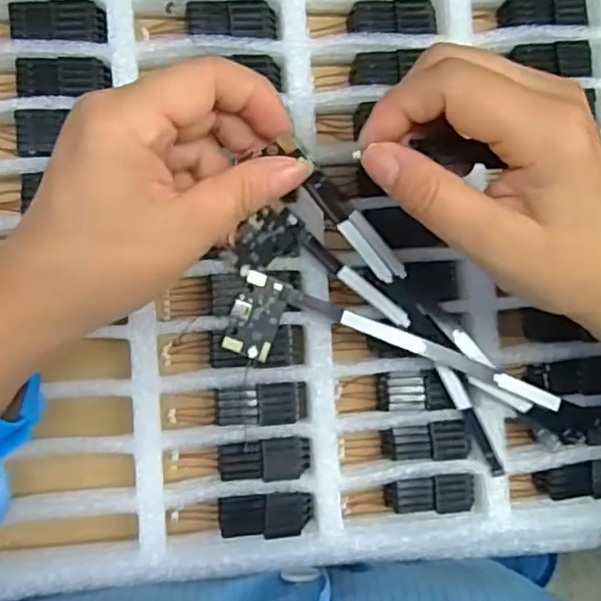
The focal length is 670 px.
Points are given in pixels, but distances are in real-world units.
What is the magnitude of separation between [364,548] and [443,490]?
4.5cm

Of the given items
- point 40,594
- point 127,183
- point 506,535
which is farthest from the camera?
point 506,535

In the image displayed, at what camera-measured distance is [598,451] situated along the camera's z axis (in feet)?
1.072

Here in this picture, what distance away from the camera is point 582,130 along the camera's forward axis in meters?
0.204

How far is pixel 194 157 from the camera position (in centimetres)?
24.8

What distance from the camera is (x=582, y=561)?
3.933 feet

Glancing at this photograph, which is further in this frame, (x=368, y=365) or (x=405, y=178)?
(x=368, y=365)

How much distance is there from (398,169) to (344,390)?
0.448 ft

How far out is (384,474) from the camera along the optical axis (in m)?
0.308

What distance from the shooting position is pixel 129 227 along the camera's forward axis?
8.11 inches

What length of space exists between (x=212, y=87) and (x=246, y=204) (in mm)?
41

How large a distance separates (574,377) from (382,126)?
174 millimetres

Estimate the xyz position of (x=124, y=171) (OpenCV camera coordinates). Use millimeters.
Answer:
(-55, -40, 201)

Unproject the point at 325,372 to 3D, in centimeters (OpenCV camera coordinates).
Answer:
(1.1, 3.2, 30.4)

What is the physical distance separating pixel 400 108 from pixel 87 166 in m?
0.103

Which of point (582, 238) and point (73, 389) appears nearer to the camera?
point (582, 238)

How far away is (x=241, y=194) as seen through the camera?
0.738 ft

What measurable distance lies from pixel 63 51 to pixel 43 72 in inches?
0.51

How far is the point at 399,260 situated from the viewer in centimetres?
30.5

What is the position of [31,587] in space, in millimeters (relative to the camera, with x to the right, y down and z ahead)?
(-113, 120, 282)

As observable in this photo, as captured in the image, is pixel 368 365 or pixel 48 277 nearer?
pixel 48 277

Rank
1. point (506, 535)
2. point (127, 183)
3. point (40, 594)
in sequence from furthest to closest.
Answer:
point (506, 535)
point (40, 594)
point (127, 183)

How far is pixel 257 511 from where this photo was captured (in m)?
0.301
